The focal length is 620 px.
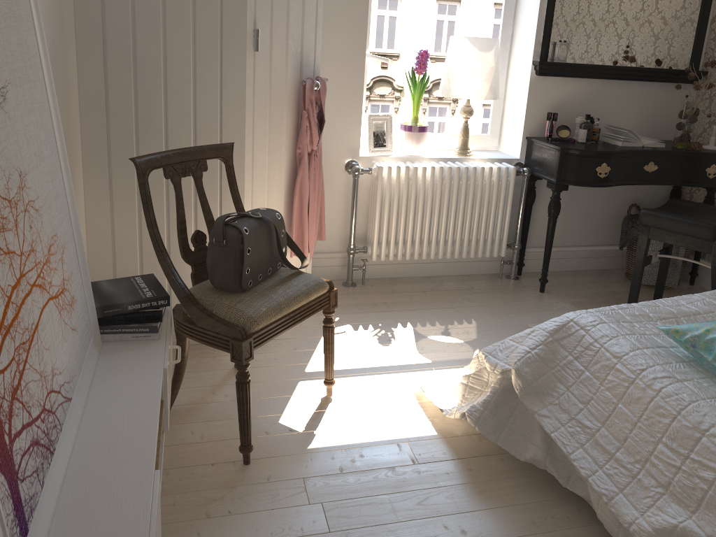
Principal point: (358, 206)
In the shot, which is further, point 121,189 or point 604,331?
point 121,189

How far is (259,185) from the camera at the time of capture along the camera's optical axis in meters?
2.60

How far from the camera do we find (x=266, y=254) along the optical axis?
6.72 feet

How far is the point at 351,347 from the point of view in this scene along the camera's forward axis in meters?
2.68

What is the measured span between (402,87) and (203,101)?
1434mm

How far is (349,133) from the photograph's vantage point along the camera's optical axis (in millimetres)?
3241

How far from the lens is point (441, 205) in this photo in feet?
11.0

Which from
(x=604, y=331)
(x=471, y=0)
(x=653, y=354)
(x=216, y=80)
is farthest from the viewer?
(x=471, y=0)

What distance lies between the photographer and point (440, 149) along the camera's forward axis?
3.66 metres

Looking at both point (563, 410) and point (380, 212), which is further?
point (380, 212)

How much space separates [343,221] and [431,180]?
52 centimetres

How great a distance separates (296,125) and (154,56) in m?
0.69

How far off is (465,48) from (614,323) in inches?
72.5

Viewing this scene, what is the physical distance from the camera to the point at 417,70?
3344 mm

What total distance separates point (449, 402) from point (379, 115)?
1655 millimetres

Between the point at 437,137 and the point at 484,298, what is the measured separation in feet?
3.23

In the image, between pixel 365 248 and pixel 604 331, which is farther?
pixel 365 248

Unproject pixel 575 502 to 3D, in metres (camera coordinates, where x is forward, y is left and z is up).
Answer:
(1.83, -0.65, -0.88)

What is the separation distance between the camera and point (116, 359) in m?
1.61

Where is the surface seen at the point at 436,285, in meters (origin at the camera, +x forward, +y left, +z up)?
(3.44, -0.44, -0.44)

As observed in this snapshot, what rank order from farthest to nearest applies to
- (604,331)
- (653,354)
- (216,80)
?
(216,80), (604,331), (653,354)

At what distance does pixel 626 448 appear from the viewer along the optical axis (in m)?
1.58

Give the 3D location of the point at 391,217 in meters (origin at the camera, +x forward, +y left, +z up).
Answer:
(3.26, -0.18, -0.06)
